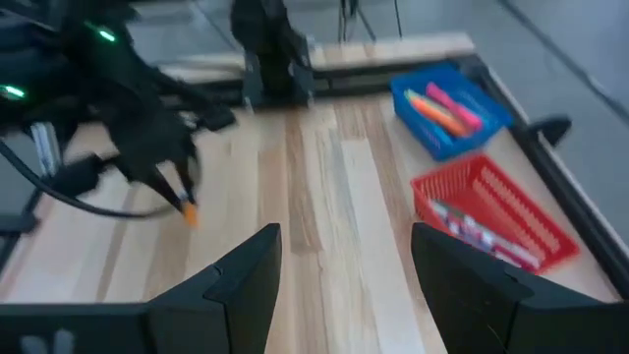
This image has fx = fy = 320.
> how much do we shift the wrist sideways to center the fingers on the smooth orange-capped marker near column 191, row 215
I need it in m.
It comes to 0.162 meters to the left.
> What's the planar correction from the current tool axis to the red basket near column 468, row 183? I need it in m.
Go 0.196 meters to the right and 0.102 meters down.
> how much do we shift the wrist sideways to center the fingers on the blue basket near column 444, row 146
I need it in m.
It comes to 0.169 meters to the right.
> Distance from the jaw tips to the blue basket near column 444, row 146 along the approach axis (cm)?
33.5 centimeters forward.
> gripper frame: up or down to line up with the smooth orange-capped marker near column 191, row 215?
The gripper should go down.
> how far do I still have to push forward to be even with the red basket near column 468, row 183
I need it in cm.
Estimated 30.6 centimeters.
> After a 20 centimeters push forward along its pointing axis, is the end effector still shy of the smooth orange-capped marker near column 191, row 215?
Yep.
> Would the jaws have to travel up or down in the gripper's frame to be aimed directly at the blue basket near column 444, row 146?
Go down.
